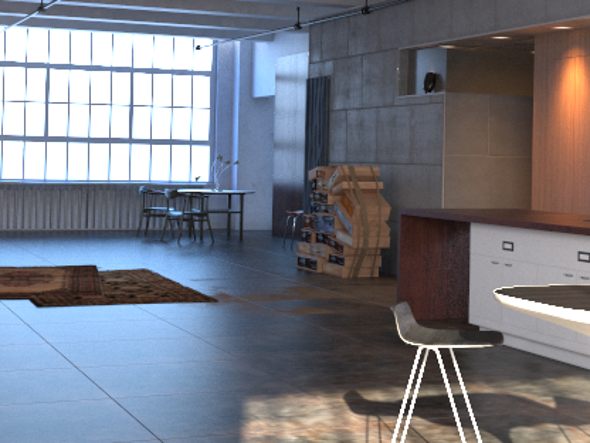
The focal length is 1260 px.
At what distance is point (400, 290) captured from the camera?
10.8m

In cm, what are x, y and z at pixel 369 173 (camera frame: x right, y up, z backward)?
(88, 56, -1482)

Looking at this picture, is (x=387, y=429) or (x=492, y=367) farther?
(x=492, y=367)

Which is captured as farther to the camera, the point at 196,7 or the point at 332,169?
the point at 196,7

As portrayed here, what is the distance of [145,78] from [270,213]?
3451mm

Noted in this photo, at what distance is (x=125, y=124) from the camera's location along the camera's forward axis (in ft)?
77.3

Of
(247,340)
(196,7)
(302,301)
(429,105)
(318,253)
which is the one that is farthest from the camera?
(196,7)

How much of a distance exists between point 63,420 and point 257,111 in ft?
57.4

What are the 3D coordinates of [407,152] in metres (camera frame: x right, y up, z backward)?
(1.33, 0.81, -14.76)

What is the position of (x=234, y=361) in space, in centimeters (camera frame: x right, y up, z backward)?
(-40, -94, -861)

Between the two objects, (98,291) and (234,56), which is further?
(234,56)

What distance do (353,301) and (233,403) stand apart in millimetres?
5159

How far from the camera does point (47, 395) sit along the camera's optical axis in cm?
738

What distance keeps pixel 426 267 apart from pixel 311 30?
7646mm

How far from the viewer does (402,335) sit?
15.1ft

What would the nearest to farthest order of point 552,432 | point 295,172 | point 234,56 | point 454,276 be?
point 552,432 → point 454,276 → point 295,172 → point 234,56

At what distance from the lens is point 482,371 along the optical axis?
8.27 metres

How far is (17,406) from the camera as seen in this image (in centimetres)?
705

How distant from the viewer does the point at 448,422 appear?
6673mm

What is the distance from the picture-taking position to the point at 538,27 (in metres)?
12.2

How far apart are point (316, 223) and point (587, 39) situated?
4.71 meters

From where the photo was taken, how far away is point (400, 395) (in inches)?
292

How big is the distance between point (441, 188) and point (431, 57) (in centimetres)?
160
